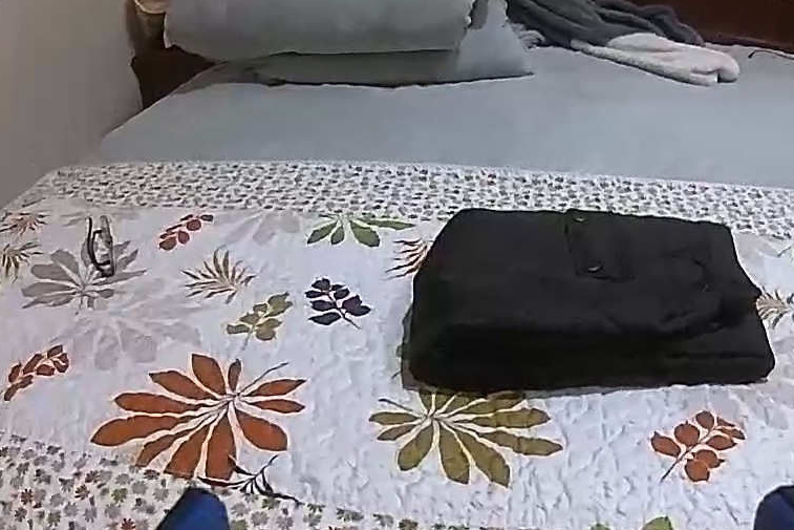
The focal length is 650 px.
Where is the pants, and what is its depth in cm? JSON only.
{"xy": [588, 301], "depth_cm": 55.4}
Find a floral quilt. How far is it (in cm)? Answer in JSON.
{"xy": [237, 427], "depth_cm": 48.5}
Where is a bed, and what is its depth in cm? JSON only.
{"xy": [520, 133], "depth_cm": 110.0}
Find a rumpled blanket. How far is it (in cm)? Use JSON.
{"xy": [615, 34], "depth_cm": 153.3}
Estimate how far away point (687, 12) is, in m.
1.881
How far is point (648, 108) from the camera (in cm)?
123.9
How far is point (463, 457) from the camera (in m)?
0.480
